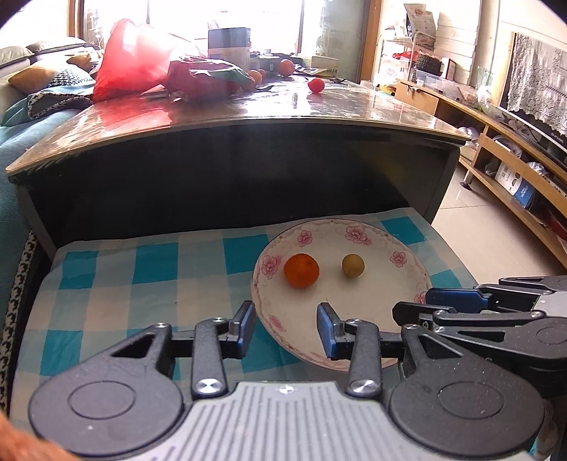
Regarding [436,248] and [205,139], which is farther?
[436,248]

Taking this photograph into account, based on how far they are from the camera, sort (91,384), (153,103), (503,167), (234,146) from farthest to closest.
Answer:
(503,167)
(153,103)
(234,146)
(91,384)

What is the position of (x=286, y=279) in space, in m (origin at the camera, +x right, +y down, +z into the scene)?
(0.001, 0.035, 0.271)

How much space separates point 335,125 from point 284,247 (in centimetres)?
14.5

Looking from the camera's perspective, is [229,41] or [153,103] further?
[229,41]

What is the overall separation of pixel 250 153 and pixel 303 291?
154 mm

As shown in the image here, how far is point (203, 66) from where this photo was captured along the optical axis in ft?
0.869

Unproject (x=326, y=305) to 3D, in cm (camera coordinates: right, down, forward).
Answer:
(2.2, 3.2, 13.9)

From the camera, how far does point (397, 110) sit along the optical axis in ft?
1.138

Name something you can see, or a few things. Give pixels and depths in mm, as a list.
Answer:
- smaller yellow-green fruit (353, 266): 271 mm
- dark table (269, 114): 247 mm
- red plastic bag (131, 57): 378 mm
- flowered plate (372, 231): 299 mm
- orange fruit (301, 270): 256 mm

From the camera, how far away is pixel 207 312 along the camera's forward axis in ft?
0.817

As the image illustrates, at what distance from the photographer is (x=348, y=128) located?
26.9 centimetres

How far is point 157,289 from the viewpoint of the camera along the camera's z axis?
0.260 meters

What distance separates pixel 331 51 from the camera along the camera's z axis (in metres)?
2.119

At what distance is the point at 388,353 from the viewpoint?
0.097 metres

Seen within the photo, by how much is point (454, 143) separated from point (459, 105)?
1130 mm

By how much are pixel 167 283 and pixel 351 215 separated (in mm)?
263

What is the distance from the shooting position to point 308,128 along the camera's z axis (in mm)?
258
